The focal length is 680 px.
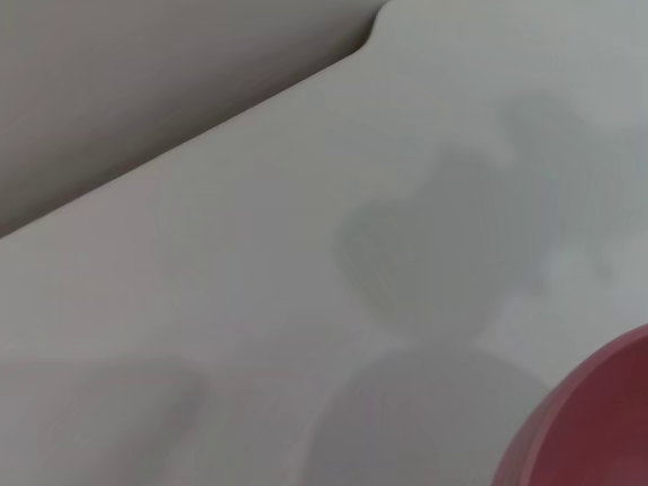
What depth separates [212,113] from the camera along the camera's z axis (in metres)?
0.410

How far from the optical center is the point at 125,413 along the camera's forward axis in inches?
11.17

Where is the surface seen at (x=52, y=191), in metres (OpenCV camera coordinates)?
(-0.141, -0.027, 0.358)

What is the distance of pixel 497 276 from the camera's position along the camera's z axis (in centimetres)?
35.3

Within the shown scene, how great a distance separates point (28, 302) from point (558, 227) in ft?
0.888

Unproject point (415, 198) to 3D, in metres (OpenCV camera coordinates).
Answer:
(0.050, -0.024, 0.373)

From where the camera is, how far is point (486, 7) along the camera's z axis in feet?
1.581

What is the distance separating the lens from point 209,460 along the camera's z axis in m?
0.279

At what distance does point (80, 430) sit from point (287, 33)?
0.254 meters

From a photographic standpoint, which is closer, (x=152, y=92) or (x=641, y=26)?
(x=152, y=92)

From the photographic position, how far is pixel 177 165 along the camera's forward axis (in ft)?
1.183

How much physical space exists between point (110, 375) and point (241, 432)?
0.199 ft

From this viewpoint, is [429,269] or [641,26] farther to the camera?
[641,26]

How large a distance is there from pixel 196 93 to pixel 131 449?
0.201 meters

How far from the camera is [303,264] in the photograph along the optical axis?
0.338 m

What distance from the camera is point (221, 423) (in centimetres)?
28.8

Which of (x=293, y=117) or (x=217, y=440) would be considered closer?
(x=217, y=440)

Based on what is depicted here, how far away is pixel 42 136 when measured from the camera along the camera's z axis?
0.328 metres

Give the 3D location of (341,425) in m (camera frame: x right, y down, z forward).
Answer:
(0.007, 0.078, 0.295)

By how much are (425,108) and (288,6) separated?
3.96 inches

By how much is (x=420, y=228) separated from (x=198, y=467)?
164mm
